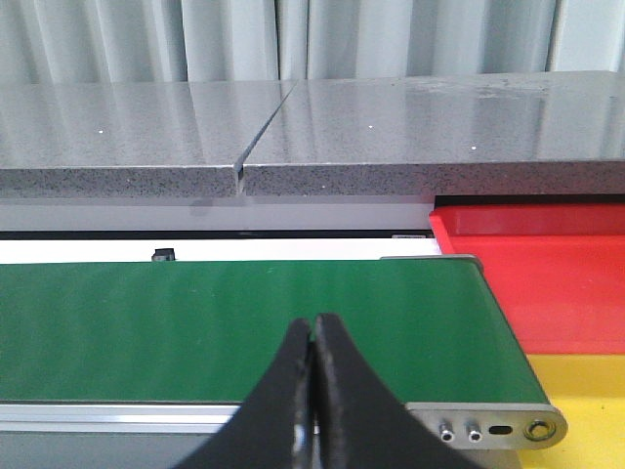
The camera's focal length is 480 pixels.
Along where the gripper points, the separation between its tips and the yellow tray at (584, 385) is 0.18 m.
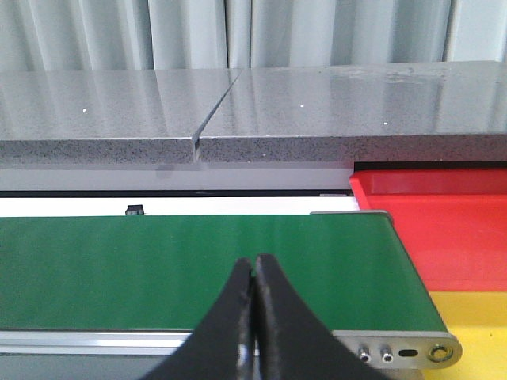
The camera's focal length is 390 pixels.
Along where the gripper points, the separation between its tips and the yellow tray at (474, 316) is 0.17 m.
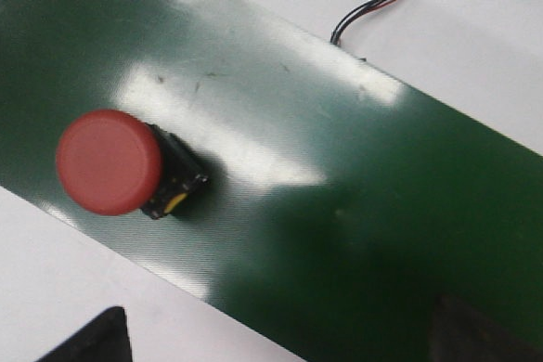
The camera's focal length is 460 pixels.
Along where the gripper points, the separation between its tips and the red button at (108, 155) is 0.06 m.
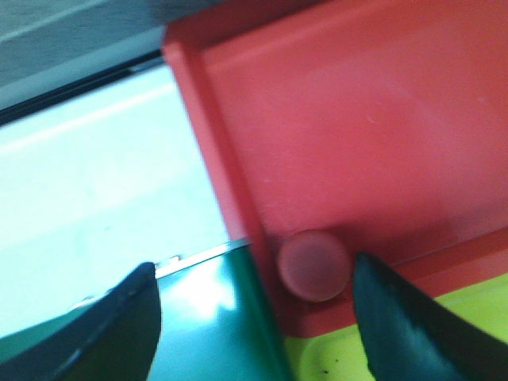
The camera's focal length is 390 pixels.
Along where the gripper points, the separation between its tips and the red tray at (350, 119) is 0.20 m.
